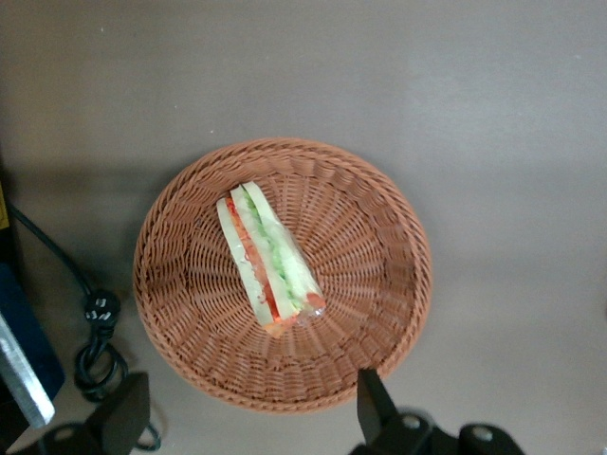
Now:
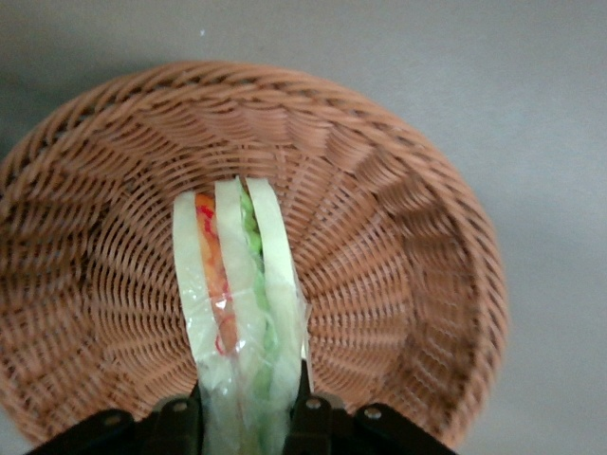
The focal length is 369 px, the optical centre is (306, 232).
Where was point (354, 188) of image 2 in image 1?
[317, 183]
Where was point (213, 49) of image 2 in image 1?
[220, 139]
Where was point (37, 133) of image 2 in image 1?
[154, 207]
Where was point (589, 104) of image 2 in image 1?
[430, 94]
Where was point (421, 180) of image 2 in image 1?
[342, 167]
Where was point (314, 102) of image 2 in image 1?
[276, 149]
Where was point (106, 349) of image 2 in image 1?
[211, 324]
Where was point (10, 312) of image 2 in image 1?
[160, 308]
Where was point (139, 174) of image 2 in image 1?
[202, 215]
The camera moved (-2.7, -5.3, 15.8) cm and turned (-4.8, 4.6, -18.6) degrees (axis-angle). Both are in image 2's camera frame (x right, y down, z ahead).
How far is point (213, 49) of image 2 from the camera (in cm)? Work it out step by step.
In image 1: (220, 139)
Lens distortion: small
With the camera's turn undone = (220, 139) rotated by (4.8, -4.6, 18.6) degrees = (227, 75)
Disparity in y = 75 - 49 = 26 px
Pixels from centre = 75 - 232 = -157 px
Depth = (focal length * move down - pixels from centre * move ahead) / disparity = (369 * (-5.3) - (-157) * 15.8) / 26 = (-1955.7 - (-2480.6)) / 26 = 524.9 / 26 = 20.2 cm
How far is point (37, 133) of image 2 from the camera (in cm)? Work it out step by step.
In image 1: (154, 207)
Lens distortion: small
With the camera's turn undone = (154, 207) rotated by (4.8, -4.6, 18.6) degrees = (138, 120)
Disparity in x = 138 - 37 = 101 px
Pixels from centre = 138 - 306 = -168 px
Depth = (focal length * move right - pixels from centre * move ahead) / disparity = (369 * (-2.7) - (-168) * 15.8) / 101 = (-996.3 - (-2654.4)) / 101 = 1658.1 / 101 = 16.4 cm
